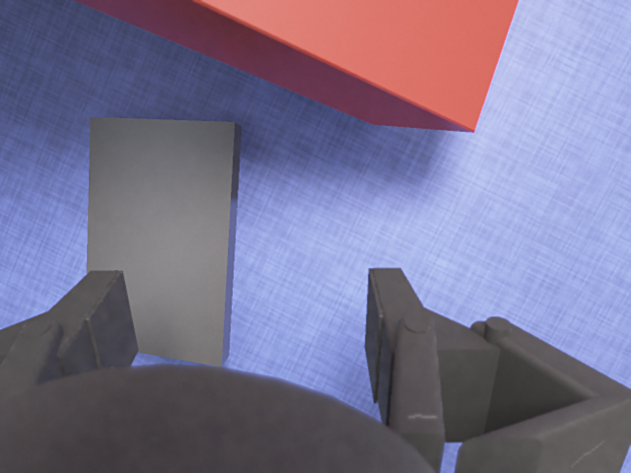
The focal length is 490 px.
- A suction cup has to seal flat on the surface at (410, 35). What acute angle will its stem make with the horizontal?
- ~57°.
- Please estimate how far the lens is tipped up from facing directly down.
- ~6°.
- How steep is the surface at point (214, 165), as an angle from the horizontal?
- ~11°.
